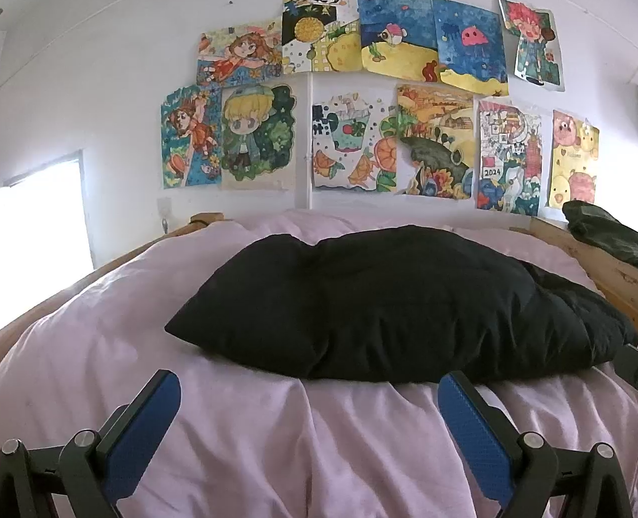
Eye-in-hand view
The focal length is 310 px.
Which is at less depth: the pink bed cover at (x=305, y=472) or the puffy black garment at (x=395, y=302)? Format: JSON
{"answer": "pink bed cover"}
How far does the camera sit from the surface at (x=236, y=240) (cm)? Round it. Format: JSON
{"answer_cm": 58}
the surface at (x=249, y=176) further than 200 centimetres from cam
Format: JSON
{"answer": false}
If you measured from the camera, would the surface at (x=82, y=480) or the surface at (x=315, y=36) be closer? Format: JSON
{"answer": "surface at (x=82, y=480)"}
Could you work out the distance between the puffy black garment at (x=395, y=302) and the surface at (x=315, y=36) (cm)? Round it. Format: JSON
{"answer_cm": 91}
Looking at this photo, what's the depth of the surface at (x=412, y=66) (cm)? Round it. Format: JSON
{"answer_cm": 79}
